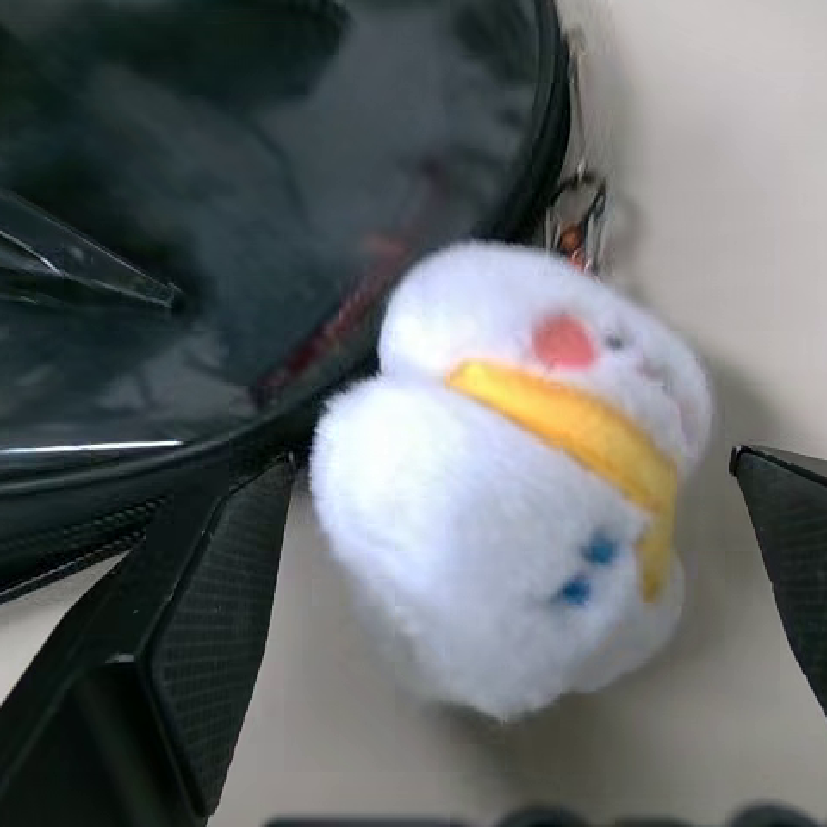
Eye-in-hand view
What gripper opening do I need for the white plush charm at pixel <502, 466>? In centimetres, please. roughly 4.8 cm
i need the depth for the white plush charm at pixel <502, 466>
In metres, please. roughly 0.078 m
